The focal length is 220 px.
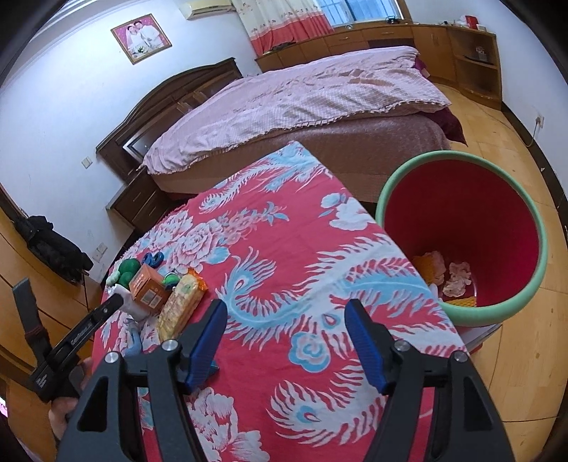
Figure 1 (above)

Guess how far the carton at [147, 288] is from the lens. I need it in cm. 24.4 cm.
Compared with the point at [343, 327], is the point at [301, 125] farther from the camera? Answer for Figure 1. Yep.
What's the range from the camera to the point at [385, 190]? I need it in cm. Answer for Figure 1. 26.4 cm.
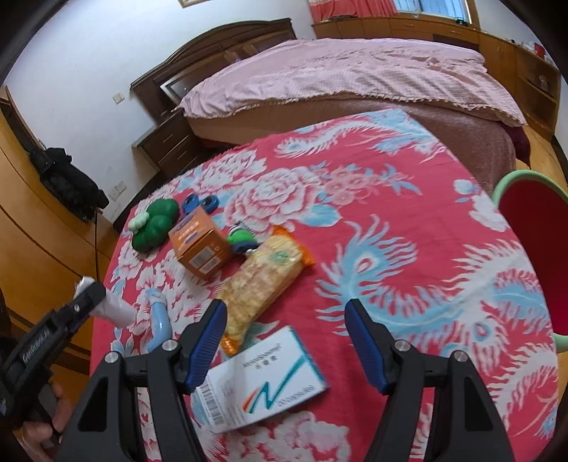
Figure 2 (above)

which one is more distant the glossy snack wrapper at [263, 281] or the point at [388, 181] The point at [388, 181].
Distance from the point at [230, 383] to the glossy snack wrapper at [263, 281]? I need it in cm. 7.9 cm.
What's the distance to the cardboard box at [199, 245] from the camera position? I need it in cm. 17.7 cm.
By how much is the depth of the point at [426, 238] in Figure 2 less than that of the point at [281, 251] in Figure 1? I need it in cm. 8.5 cm.
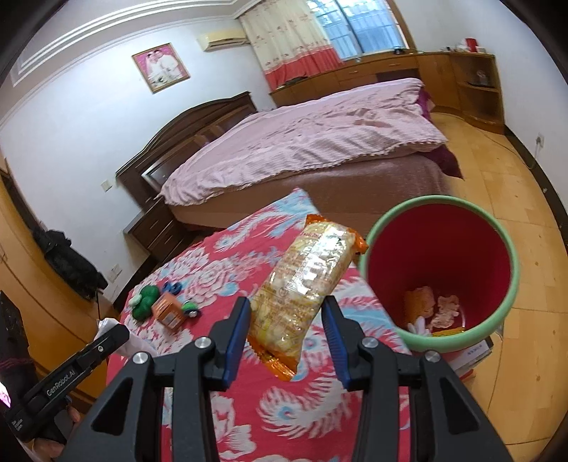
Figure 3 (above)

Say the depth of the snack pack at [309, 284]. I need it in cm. 11.7 cm.
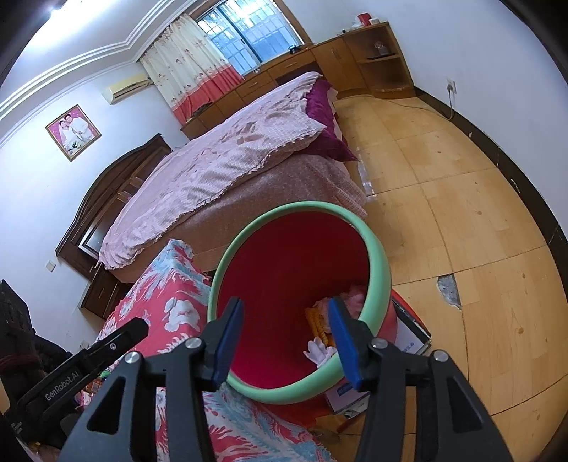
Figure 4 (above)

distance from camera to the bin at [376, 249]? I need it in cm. 18.5 cm.
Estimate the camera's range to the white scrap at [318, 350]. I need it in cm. 34.1 cm.
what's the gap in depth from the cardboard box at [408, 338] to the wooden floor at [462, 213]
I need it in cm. 34.0 cm.
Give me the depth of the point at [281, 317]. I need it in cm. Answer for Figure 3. 11.4 cm.
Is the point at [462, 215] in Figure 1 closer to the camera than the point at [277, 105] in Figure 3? Yep.
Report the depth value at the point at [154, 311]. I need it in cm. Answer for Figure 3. 30.9 cm.
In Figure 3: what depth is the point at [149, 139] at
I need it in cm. 171.4 cm.
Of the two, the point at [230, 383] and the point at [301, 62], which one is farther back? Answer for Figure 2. The point at [301, 62].
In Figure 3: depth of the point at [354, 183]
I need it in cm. 68.3 cm.
